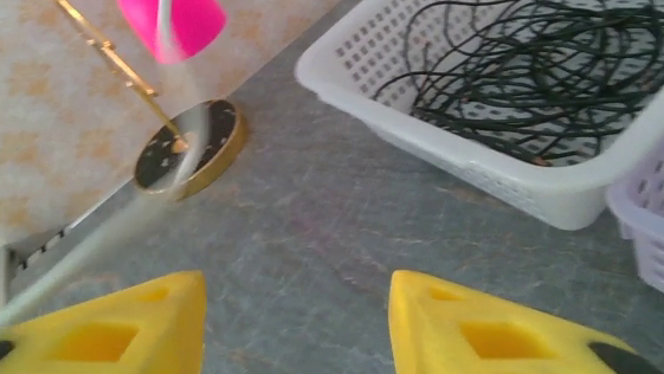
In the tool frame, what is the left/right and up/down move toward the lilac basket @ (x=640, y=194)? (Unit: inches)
6.6 inches right; 2.3 inches down
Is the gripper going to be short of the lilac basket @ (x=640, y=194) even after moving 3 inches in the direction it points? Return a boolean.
True
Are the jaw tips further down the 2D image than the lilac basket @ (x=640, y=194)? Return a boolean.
True
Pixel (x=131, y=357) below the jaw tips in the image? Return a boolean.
True
